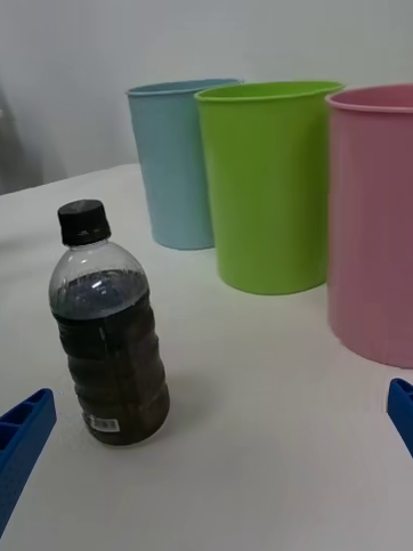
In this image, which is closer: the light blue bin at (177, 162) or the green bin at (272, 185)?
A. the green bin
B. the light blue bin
A
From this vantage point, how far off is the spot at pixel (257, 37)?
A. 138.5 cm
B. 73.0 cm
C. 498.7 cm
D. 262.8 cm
B
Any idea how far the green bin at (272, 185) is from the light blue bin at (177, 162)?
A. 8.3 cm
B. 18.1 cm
B
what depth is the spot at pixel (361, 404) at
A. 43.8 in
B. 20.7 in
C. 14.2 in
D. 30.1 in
C
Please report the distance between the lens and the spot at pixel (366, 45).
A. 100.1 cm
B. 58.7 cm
B
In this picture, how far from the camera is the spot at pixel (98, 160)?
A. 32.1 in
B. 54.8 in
B
